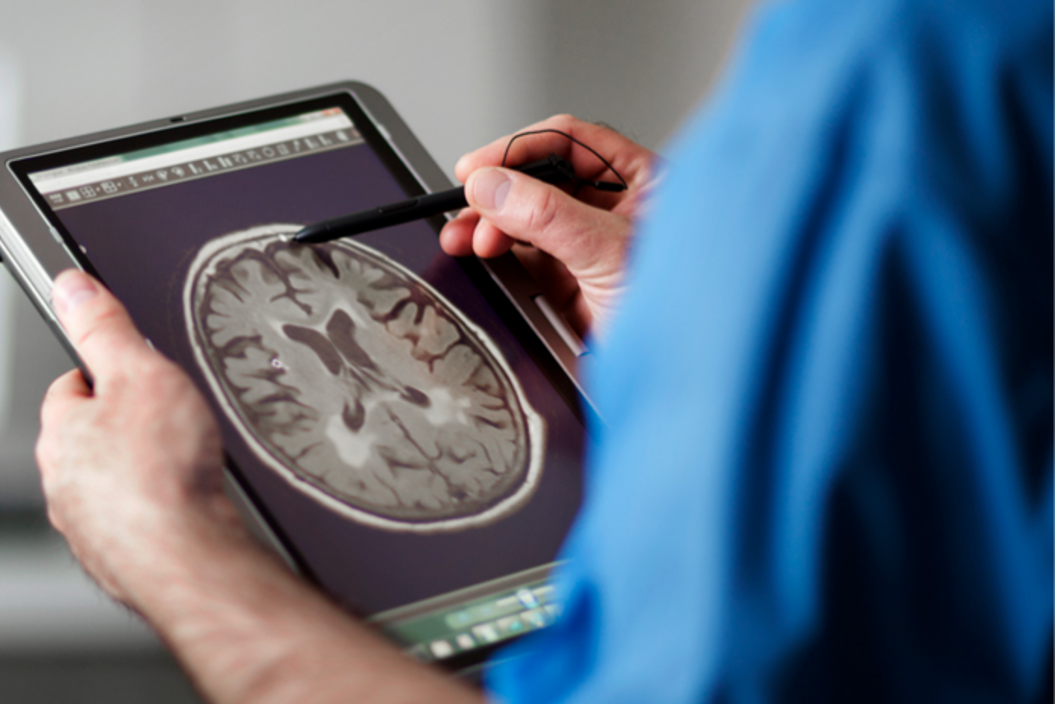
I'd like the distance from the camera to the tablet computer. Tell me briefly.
I'd say 829 millimeters.
